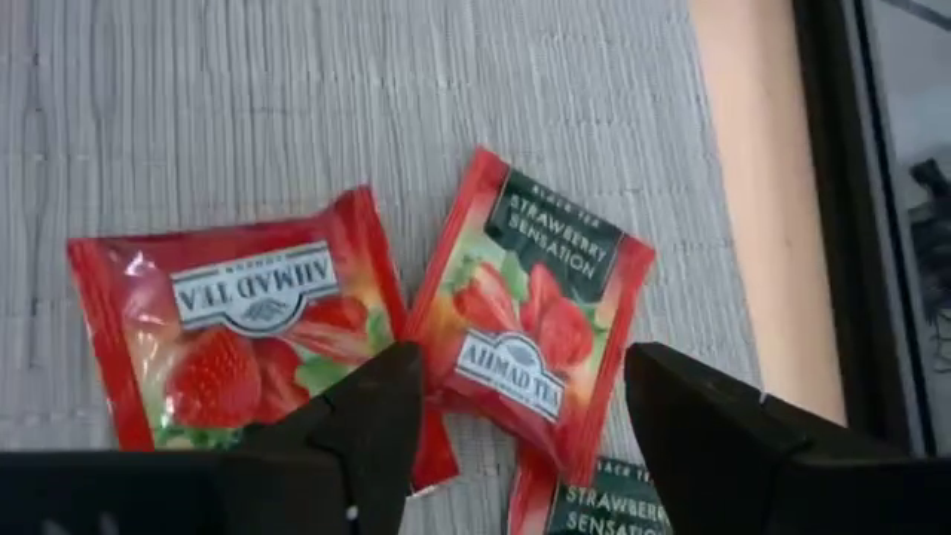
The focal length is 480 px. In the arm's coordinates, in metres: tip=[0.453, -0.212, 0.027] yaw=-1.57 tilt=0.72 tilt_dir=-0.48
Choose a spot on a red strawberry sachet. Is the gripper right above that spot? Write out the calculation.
Red strawberry sachet: pixel (529, 330)
Going straight down, the gripper lands at: (498, 358)
Error right in the picture ~ 0.010 m
Error up in the picture ~ 0.007 m
Picture right, in the arm's axes = (cos(yaw), sin(yaw)) = (cos(-1.57), sin(-1.57)) = (0.001, -1.000)
Picture up, in the arm's axes = (-sin(yaw), cos(yaw)) = (1.000, 0.001)
Move = error right * picture right + error up * picture up = 0.010 * (0.001, -1.000) + 0.007 * (1.000, 0.001) = (0.007, -0.010) m
Goal = tip + move = (0.453, -0.212) + (0.007, -0.010) = (0.460, -0.222) m
Distance to move = sqrt(0.007**2 + (-0.010)**2) = 0.012 m
Lined up (within 0.02 m)? 0.012 < 0.02, so yes
